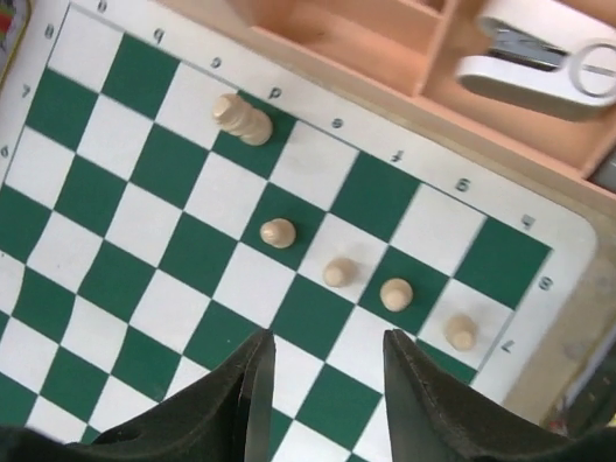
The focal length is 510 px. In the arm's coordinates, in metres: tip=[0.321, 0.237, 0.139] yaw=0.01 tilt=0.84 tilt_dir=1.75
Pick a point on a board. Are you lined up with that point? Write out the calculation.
Board: pixel (112, 277)
Going straight down, the gripper lands at: (376, 299)
Error right in the image ≈ -0.154 m
Error up in the image ≈ 0.013 m
Image right, in the arm's axes = (cos(yaw), sin(yaw)) = (cos(0.01), sin(0.01)) = (1.000, 0.010)
Image up, in the arm's axes = (-sin(yaw), cos(yaw)) = (-0.010, 1.000)
Move = error right * image right + error up * image up = -0.154 * (1.000, 0.010) + 0.013 * (-0.010, 1.000) = (-0.154, 0.011) m
New position = tip + move = (0.321, 0.237) + (-0.154, 0.011) = (0.167, 0.248) m
Distance to move = sqrt((-0.154)^2 + 0.011^2) = 0.154 m
Lined up (within 0.02 m)? 0.154 >= 0.02, so no
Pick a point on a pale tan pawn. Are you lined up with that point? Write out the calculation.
Pale tan pawn: pixel (243, 121)
Going straight down, the gripper lands at: (376, 299)
Error right in the image ≈ -0.057 m
Error up in the image ≈ 0.087 m
Image right, in the arm's axes = (cos(yaw), sin(yaw)) = (cos(0.01), sin(0.01)) = (1.000, 0.010)
Image up, in the arm's axes = (-sin(yaw), cos(yaw)) = (-0.010, 1.000)
Move = error right * image right + error up * image up = -0.057 * (1.000, 0.010) + 0.087 * (-0.010, 1.000) = (-0.058, 0.086) m
New position = tip + move = (0.321, 0.237) + (-0.058, 0.086) = (0.263, 0.323) m
Distance to move = sqrt((-0.058)^2 + 0.086^2) = 0.104 m
Lined up (within 0.02 m)? 0.104 >= 0.02, so no
